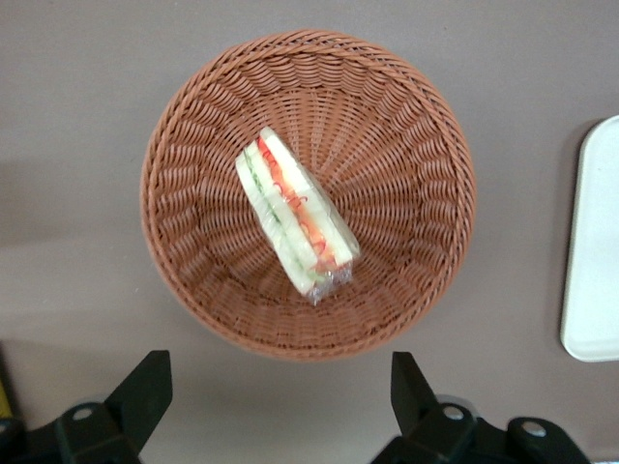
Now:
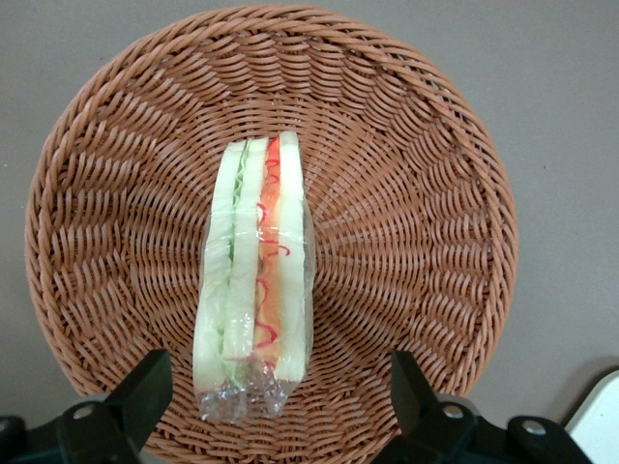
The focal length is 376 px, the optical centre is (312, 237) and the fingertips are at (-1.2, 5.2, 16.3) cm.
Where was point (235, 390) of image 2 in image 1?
[322, 282]
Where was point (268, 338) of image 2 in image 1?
[322, 247]
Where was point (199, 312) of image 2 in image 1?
[280, 257]
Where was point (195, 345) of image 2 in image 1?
[289, 273]
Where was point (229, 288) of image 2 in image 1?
[287, 236]
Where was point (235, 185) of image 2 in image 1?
[255, 181]
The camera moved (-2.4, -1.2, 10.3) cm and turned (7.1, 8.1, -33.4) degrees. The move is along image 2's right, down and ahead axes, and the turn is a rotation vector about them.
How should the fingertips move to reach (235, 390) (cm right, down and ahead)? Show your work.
Same point in image 1: (322, 282)
Lens distortion: small
With the camera's turn undone = (322, 282) rotated by (-7.1, -8.1, 33.4) degrees = (230, 311)
Shift in y = 311 - 390 = -79 px
Pixels from centre = 311 - 237 = 74 px
Depth = (focal length * move down - pixels from centre * move ahead) / shift = (376 * (-1.2) - 74 * 10.3) / (-79) = (-451.2 - 762.2) / (-79) = -1213.4 / (-79) = 15.4 cm
Right of the camera = (x - centre x) * depth / focal length = (235 - 312) * 15.4 / 376 = -3.2 cm
Down from the camera = (y - centre y) * depth / focal length = (390 - 237) * 15.4 / 376 = 6.3 cm
From the fingertips = (right, down, depth) - fingertips = (-3.2, 6.3, 15.4) - (-1.2, 5.2, 16.3) = (-2.0, 1.1, -0.9) cm
If I closed now, would that point be between the fingertips? yes
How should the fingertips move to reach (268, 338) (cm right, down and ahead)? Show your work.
Same point in image 1: (322, 247)
Lens distortion: small
With the camera's turn undone = (322, 247) rotated by (-7.1, -8.1, 33.4) degrees = (251, 280)
Shift in y = 280 - 338 = -58 px
Pixels from centre = 280 - 237 = 43 px
Depth = (focal length * move down - pixels from centre * move ahead) / shift = (376 * (-1.2) - 43 * 10.3) / (-58) = (-451.2 - 442.9) / (-58) = -894.1 / (-58) = 15.4 cm
Right of the camera = (x - centre x) * depth / focal length = (268 - 312) * 15.4 / 376 = -1.8 cm
Down from the camera = (y - centre y) * depth / focal length = (338 - 237) * 15.4 / 376 = 4.1 cm
From the fingertips = (right, down, depth) - fingertips = (-1.8, 4.1, 15.4) - (-1.2, 5.2, 16.3) = (-0.6, -1.1, -0.9) cm
If I closed now, would that point be between the fingertips? maybe
